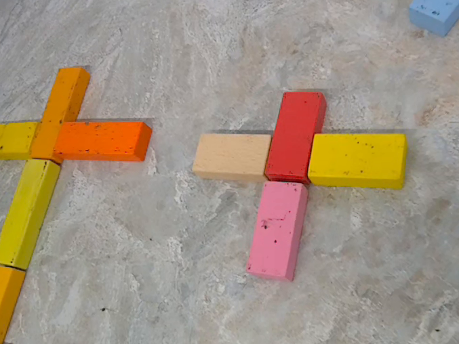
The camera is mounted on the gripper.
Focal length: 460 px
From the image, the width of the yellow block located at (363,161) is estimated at 0.033 m.
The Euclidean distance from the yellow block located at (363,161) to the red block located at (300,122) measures 0.056 m.
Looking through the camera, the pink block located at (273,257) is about 0.295 m away.
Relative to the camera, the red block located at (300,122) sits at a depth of 0.321 m.
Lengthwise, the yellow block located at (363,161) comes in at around 0.062 m.
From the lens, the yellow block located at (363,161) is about 0.295 m away.
